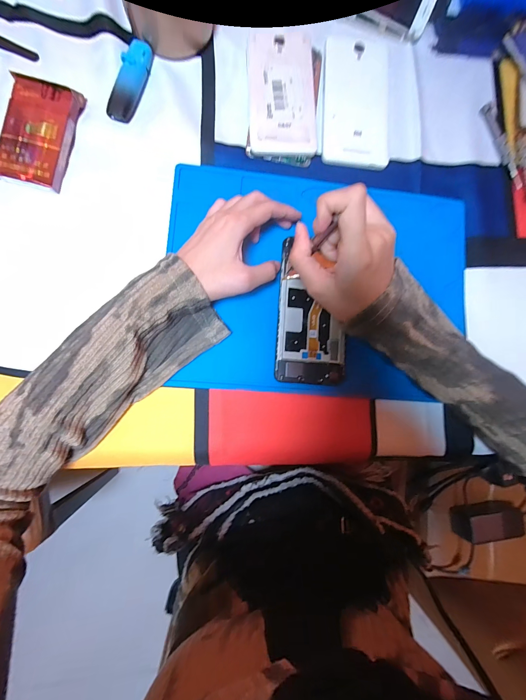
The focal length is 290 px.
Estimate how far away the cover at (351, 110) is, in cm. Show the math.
Edge pixels: (360, 38), (357, 167)
Physical size ≈ 14.4 cm
Size in the image = √((360 - 357)² + (167 - 38)²) = 129 px
Distance = focal length · physical size / size in the image = 290 · 14.4 / 129 = 32.4 cm
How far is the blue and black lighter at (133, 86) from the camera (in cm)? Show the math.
Edge pixels: (143, 40), (118, 122)
Physical size ≈ 8.7 cm
Size in the image = √((143 - 118)² + (122 - 40)²) = 86 px
Distance = focal length · physical size / size in the image = 290 · 8.7 / 86 = 29.3 cm
